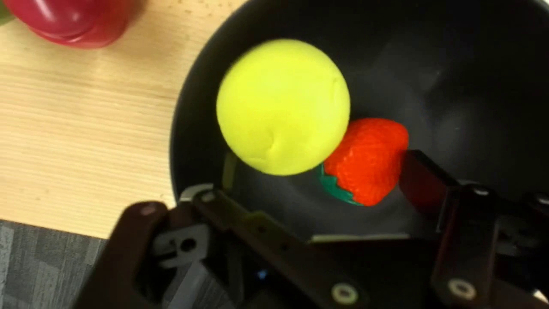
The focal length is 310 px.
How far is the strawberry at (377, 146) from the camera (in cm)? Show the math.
Physical size: about 4.3 cm
Endpoints: (348, 191), (394, 121)
Apparent size = sqrt((394 - 348)^2 + (191 - 121)^2) = 84 px
Depth = focal length * physical size / apparent size = 310 * 4.3 / 84 = 15.9 cm
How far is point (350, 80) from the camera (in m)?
0.177
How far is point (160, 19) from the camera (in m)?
0.181
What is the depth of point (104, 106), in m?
0.205
